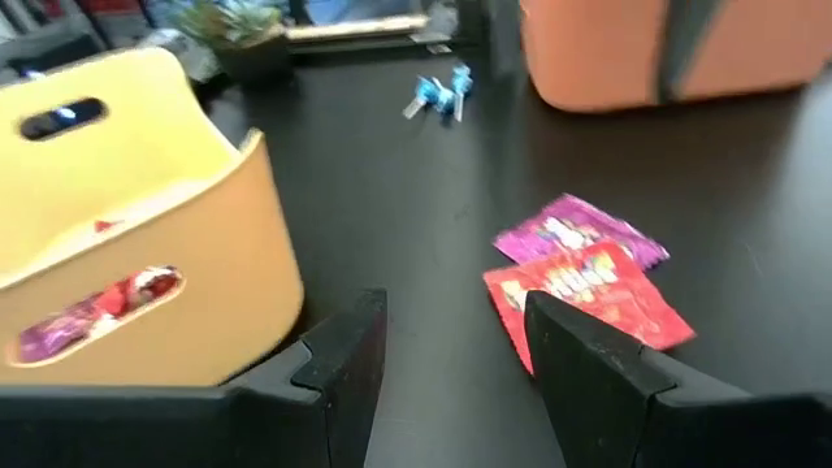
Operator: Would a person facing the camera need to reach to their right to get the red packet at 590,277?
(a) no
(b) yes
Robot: a
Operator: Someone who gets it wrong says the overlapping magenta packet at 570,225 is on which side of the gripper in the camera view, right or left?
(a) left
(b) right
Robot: a
